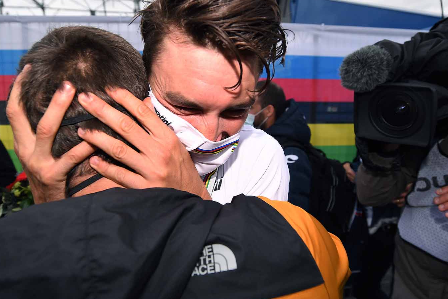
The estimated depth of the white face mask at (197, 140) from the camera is 557 millimeters.
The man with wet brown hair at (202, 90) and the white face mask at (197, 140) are 65 millimeters apart.
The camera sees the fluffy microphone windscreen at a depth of 783 millimeters.
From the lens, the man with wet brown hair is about 534 millimeters away.
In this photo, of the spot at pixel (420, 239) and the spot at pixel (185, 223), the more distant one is the spot at pixel (420, 239).
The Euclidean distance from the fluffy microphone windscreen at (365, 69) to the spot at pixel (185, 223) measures 579 millimeters.
